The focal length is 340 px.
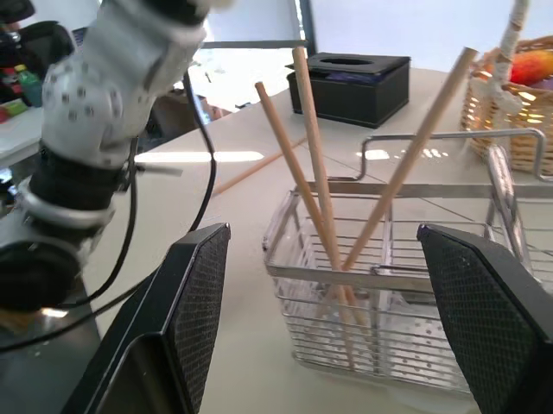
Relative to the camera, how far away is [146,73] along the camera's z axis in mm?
213

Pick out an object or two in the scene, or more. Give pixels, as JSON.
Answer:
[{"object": "basket", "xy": [406, 292]}]

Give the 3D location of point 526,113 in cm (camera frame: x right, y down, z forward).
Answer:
(28.5, -10.7, 37.8)

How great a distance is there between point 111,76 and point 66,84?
0.027m

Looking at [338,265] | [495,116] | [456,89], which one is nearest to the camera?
[456,89]

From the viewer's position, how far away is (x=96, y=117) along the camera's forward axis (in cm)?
21.3

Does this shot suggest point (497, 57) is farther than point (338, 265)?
Yes

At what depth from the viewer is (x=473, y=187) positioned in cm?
21.4

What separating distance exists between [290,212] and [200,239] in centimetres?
16.8

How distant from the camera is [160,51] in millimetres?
211

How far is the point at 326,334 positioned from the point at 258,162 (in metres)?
0.381

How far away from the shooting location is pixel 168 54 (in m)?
0.214

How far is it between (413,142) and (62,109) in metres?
0.218

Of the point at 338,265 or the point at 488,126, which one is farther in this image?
the point at 488,126

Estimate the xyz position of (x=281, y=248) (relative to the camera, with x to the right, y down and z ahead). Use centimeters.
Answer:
(0.6, 2.7, 22.9)

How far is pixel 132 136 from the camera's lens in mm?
238

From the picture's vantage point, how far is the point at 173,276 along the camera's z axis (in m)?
0.068

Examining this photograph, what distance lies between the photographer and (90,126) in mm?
215
